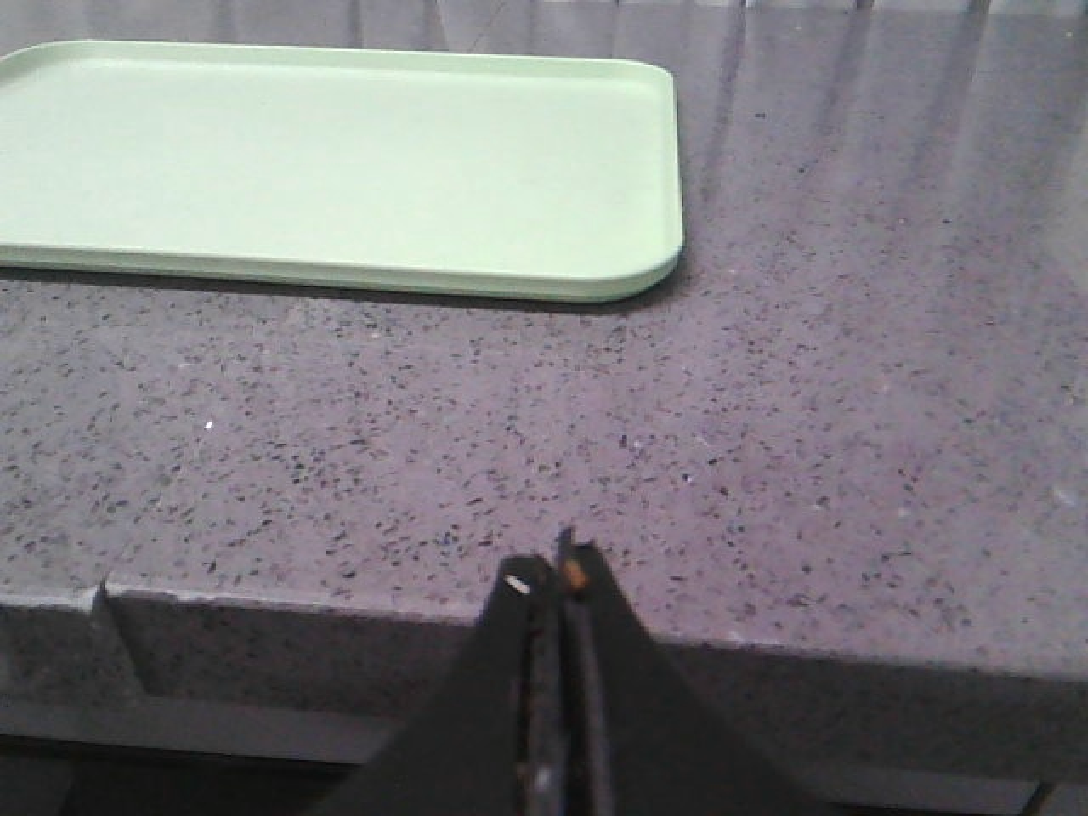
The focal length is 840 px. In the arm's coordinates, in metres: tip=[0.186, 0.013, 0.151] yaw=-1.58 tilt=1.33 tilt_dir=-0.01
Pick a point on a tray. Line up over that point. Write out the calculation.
Tray: pixel (459, 174)
Going straight down, the gripper lands at: (566, 802)
Offset right in the picture ≈ -0.038 m
Offset up in the picture ≈ 0.275 m
Picture right, in the arm's axes = (cos(yaw), sin(yaw)) = (cos(-1.58), sin(-1.58)) = (-0.009, -1.000)
Picture up, in the arm's axes = (-sin(yaw), cos(yaw)) = (1.000, -0.009)
Move = offset right × picture right + offset up × picture up = -0.038 × (-0.009, -1.000) + 0.275 × (1.000, -0.009) = (0.275, 0.036) m
Target = tip + move = (0.186, 0.013) + (0.275, 0.036) = (0.461, 0.049) m
Distance to move = √(0.275² + 0.036²) = 0.277 m
Lined up already (within 0.02 m)? 0.277 ≥ 0.02, so no
